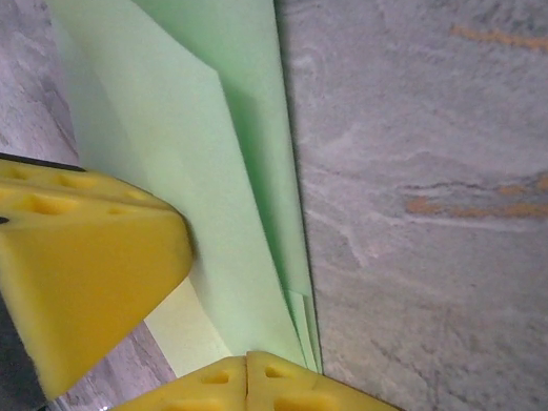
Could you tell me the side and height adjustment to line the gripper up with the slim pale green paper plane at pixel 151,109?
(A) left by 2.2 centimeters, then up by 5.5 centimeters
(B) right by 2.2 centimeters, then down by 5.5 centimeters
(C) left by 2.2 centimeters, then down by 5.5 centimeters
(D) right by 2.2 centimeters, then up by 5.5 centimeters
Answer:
(A) left by 2.2 centimeters, then up by 5.5 centimeters
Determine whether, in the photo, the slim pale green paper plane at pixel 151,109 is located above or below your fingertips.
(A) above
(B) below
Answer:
(A) above
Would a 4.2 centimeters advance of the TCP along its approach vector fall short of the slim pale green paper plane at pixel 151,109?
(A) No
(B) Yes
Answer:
(A) No
